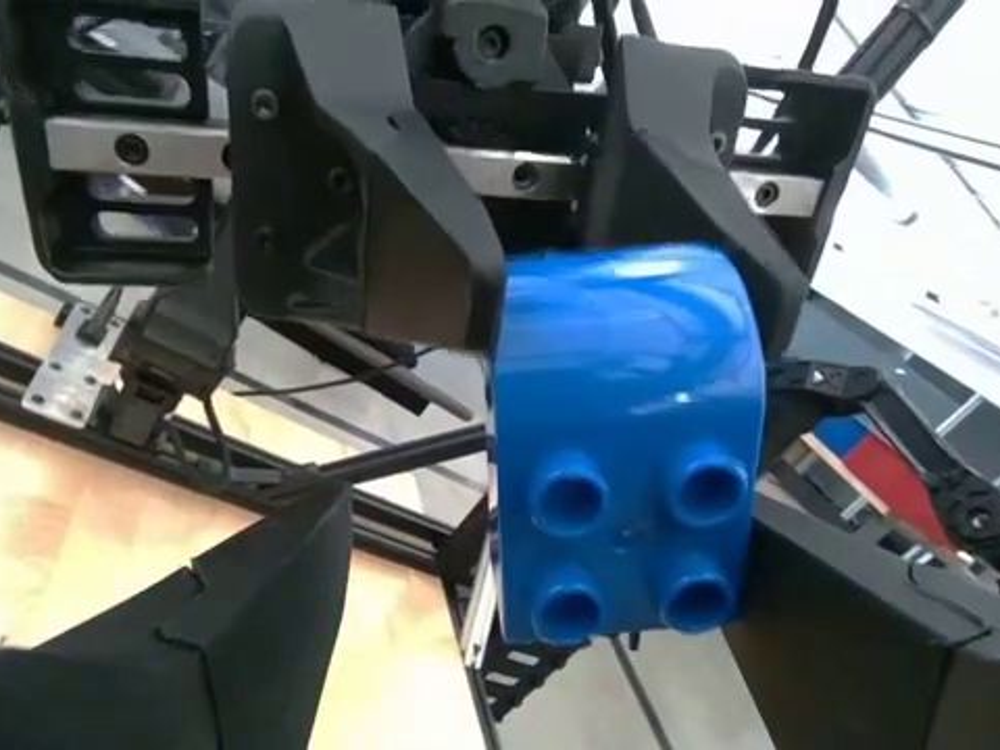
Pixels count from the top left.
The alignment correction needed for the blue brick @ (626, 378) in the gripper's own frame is 10 mm to the right and 29 mm up.
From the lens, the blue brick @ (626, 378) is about 79 mm away.
